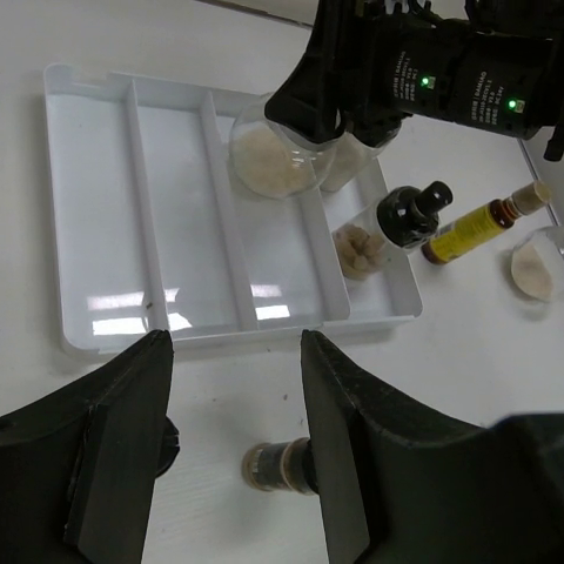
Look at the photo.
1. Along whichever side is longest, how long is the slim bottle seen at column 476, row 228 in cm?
My estimate is 15.3 centimeters.
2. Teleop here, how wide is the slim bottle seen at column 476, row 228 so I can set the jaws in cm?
It's about 3.6 centimeters across.
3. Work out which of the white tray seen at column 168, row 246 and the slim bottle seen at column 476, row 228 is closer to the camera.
The white tray is nearer.
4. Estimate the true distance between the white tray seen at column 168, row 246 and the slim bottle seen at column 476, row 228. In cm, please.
I'd say 34.8 centimeters.
